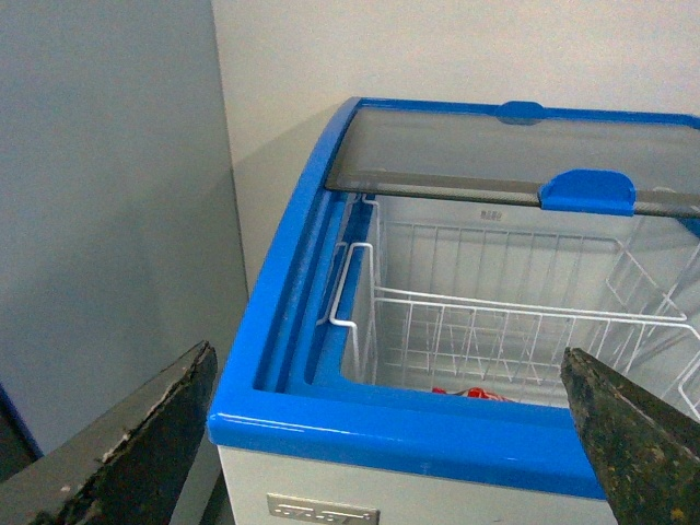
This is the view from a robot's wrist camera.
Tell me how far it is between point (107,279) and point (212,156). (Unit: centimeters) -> 30.8 cm
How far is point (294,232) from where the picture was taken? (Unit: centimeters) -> 33.8 cm
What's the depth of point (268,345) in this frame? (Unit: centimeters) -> 27.0 cm
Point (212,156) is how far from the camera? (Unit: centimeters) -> 73.0 cm
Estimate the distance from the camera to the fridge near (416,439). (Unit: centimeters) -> 22.1 cm
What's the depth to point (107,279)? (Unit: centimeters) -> 50.0 cm
